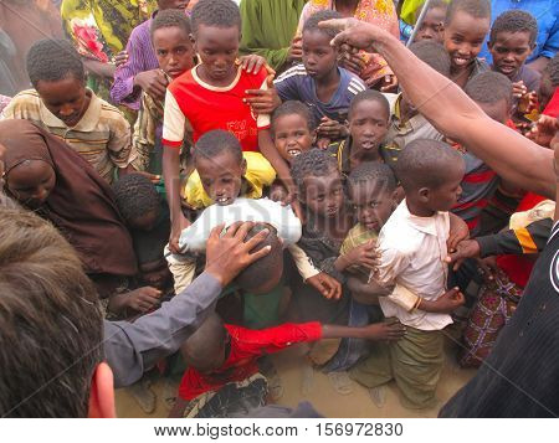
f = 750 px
Operator: So how far away from us is the young child @ (418, 274) in this picture (metres)?
Robot: 2.12 m
Operator: distance from camera to the boy in red shirt @ (245, 349) (metres)?
Robot: 1.98 m
Operator: Camera-to-point at (431, 99) range (metres)?
Robot: 1.97 m
Operator: Tell me: the point at (476, 288) or the point at (241, 359), which is nearer the camera?
Robot: the point at (241, 359)
Operator: Find the distance between the gray sleeve @ (157, 330) and the camera. Report lengths in metres.
Robot: 1.78 m
